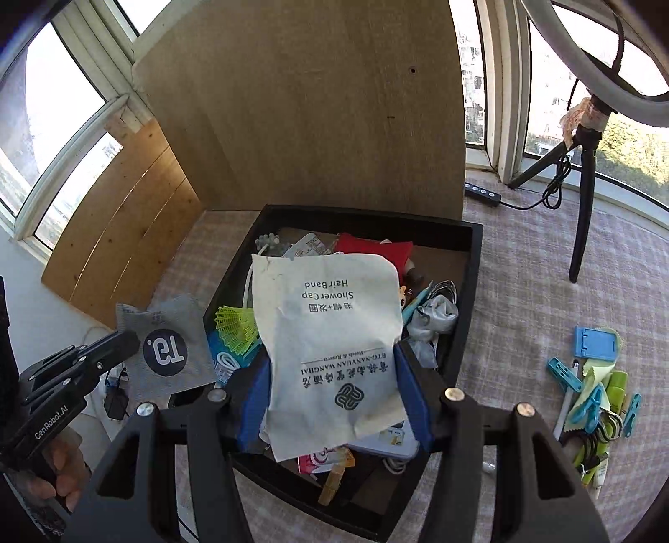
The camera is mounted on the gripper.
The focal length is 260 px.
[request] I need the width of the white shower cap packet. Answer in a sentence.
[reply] Edge to edge, the white shower cap packet spans 2.1 inches.
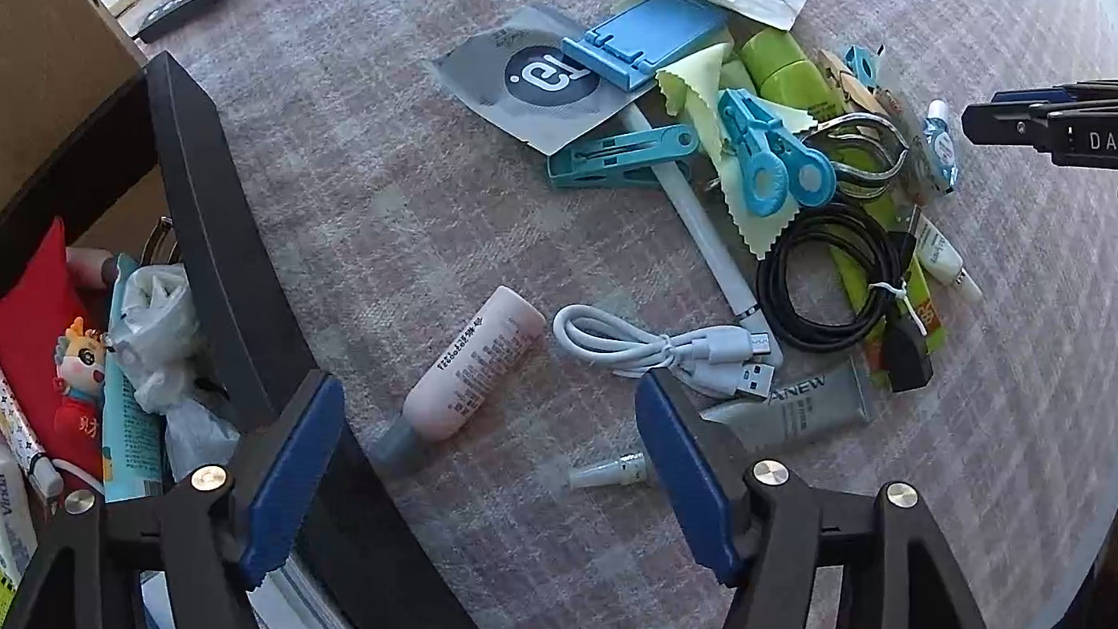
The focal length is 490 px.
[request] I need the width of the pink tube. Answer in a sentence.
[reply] Edge to edge, the pink tube spans 0.8 inches.
